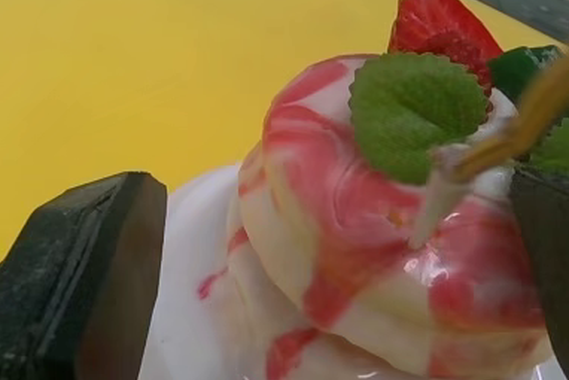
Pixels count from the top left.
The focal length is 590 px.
i wonder if the green leaf at (413, 103) is wider than 5.3 cm
Yes or no?
Answer:
no
Tell me how far into the scene the green leaf at (413, 103) sits, measured from the camera. Answer in a sentence.
Answer:
The depth is 10.4 cm.
